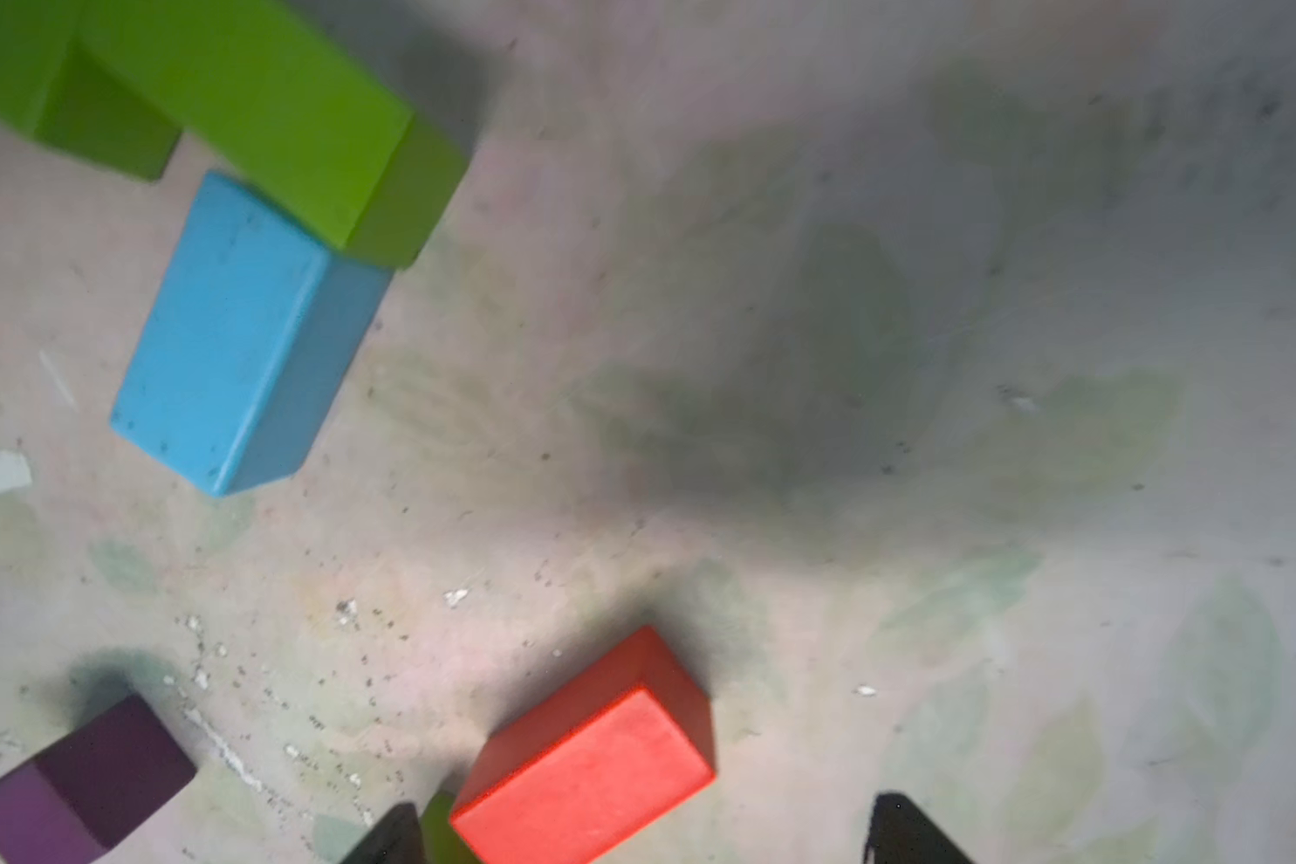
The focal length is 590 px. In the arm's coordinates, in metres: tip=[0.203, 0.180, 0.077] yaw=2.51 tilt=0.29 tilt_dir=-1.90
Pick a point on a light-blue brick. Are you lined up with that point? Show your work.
Light-blue brick: pixel (264, 309)
Going straight down, the gripper lands at: (650, 678)
Gap right in the picture ≈ -0.082 m
Gap up in the picture ≈ 0.076 m
Picture right, in the arm's axes = (cos(yaw), sin(yaw)) = (cos(2.51), sin(2.51)) = (-0.807, 0.590)
Picture up, in the arm's axes = (-sin(yaw), cos(yaw)) = (-0.590, -0.807)
Move = gap right * picture right + gap up * picture up = -0.082 * (-0.807, 0.590) + 0.076 * (-0.590, -0.807) = (0.021, -0.110) m
New position = tip + move = (0.203, 0.180) + (0.021, -0.110) = (0.224, 0.070) m
Length of the move = sqrt(0.021^2 + (-0.110)^2) = 0.112 m
Lined up (within 0.02 m)? 0.112 >= 0.02, so no
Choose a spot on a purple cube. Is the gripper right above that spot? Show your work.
Purple cube: pixel (54, 814)
Going straight down, the gripper lands at: (650, 678)
Gap right in the picture ≈ -0.150 m
Gap up in the picture ≈ -0.038 m
Picture right, in the arm's axes = (cos(yaw), sin(yaw)) = (cos(2.51), sin(2.51)) = (-0.807, 0.590)
Picture up, in the arm's axes = (-sin(yaw), cos(yaw)) = (-0.590, -0.807)
Move = gap right * picture right + gap up * picture up = -0.150 * (-0.807, 0.590) + (-0.038) * (-0.590, -0.807) = (0.143, -0.058) m
New position = tip + move = (0.203, 0.180) + (0.143, -0.058) = (0.346, 0.122) m
Length of the move = sqrt(0.143^2 + (-0.058)^2) = 0.154 m
Lined up (within 0.02 m)? 0.154 >= 0.02, so no
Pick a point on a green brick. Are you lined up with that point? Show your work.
Green brick: pixel (188, 25)
Going straight down, the gripper lands at: (650, 678)
Gap right in the picture ≈ -0.089 m
Gap up in the picture ≈ 0.125 m
Picture right, in the arm's axes = (cos(yaw), sin(yaw)) = (cos(2.51), sin(2.51)) = (-0.807, 0.590)
Picture up, in the arm's axes = (-sin(yaw), cos(yaw)) = (-0.590, -0.807)
Move = gap right * picture right + gap up * picture up = -0.089 * (-0.807, 0.590) + 0.125 * (-0.590, -0.807) = (-0.002, -0.153) m
New position = tip + move = (0.203, 0.180) + (-0.002, -0.153) = (0.201, 0.027) m
Length of the move = sqrt((-0.002)^2 + (-0.153)^2) = 0.153 m
Lined up (within 0.02 m)? 0.153 >= 0.02, so no
